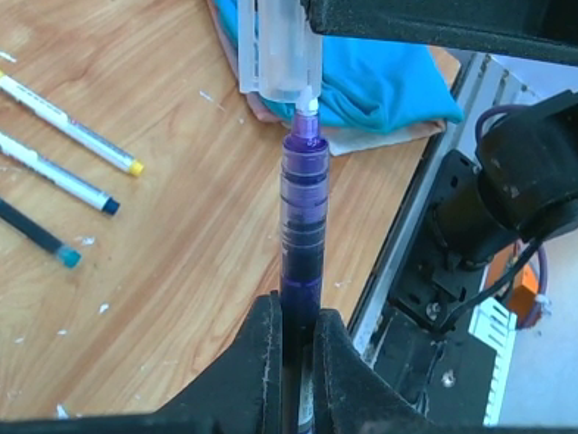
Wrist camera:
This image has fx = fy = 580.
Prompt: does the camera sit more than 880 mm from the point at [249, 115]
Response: no

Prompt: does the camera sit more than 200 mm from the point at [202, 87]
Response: yes

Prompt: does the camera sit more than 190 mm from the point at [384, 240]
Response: yes

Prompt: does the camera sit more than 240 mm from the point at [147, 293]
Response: yes

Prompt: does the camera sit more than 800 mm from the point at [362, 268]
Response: no

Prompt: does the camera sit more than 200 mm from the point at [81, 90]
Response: yes

